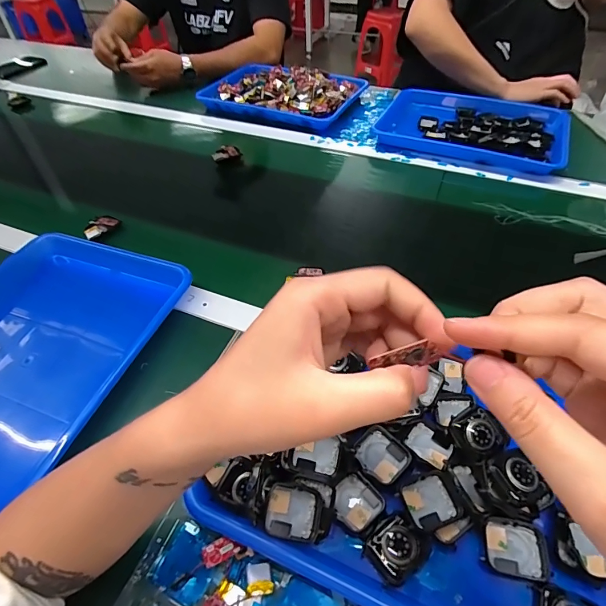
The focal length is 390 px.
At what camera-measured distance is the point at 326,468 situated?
12.39 inches

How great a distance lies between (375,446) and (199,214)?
1544 millimetres

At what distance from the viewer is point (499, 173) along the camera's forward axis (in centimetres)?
64.0

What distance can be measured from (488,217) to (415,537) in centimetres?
45.7

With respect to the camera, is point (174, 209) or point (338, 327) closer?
point (338, 327)

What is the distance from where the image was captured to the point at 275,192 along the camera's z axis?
68.53 inches

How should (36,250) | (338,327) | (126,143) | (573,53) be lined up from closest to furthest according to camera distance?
1. (338,327)
2. (36,250)
3. (573,53)
4. (126,143)

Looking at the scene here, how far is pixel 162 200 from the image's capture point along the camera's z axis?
159.3cm

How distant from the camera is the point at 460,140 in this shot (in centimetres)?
70.3

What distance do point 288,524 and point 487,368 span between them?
21.5 centimetres

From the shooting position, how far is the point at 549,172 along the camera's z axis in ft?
2.082

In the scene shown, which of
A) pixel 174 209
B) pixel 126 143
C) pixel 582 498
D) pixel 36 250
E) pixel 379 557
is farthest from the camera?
pixel 174 209

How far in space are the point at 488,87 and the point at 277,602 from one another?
0.970 m

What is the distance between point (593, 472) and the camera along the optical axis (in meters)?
0.119

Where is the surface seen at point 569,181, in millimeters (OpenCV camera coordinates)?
(429, -196, 625)

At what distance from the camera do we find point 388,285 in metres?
0.168

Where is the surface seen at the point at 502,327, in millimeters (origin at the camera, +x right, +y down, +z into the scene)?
(71, 9, 138)

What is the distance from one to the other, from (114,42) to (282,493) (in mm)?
1087

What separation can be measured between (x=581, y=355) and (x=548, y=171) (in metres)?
0.639

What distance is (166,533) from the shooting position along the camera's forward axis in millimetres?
311

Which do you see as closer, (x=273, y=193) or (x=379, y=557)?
(x=379, y=557)

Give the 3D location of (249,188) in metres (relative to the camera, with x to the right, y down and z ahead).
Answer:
(-0.236, -0.501, 1.696)
